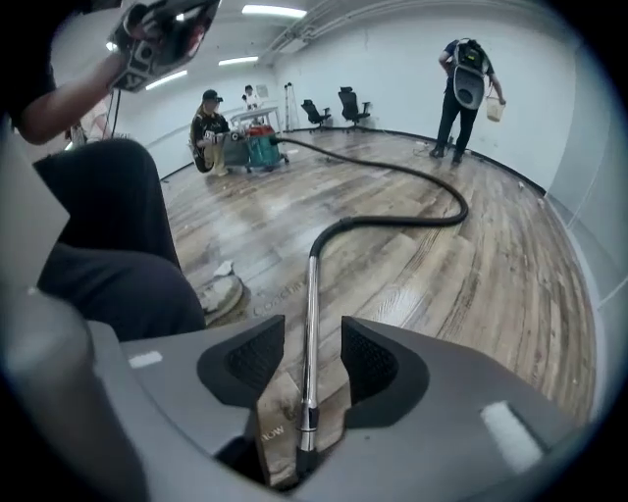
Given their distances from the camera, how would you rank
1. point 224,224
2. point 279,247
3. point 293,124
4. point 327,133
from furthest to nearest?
point 293,124, point 327,133, point 224,224, point 279,247

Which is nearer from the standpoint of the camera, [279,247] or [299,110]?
[279,247]

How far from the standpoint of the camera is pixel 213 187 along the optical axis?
4.177ft

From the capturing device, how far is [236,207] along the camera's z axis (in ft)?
2.832

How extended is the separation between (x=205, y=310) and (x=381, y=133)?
3.718 metres

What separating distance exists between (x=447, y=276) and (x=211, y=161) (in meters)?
2.355

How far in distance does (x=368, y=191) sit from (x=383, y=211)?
7.86 inches

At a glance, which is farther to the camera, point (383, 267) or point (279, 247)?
point (279, 247)

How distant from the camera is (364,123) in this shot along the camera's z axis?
2.822 m

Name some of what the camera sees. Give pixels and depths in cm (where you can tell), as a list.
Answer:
- standing person [469,94]
- metal tube [309,328]: 32.9 cm
- crouching person [210,127]: 119.1 cm

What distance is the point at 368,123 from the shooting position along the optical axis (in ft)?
9.052

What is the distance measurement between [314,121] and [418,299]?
4886mm

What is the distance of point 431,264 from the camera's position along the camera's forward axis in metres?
0.420

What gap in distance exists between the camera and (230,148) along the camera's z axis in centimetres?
124.9

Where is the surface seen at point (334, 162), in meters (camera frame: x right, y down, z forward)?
(0.184, -0.761, 1.216)

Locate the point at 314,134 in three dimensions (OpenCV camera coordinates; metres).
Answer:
(0.028, -2.659, 3.026)

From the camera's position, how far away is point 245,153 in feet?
4.185

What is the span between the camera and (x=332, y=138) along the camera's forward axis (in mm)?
2269
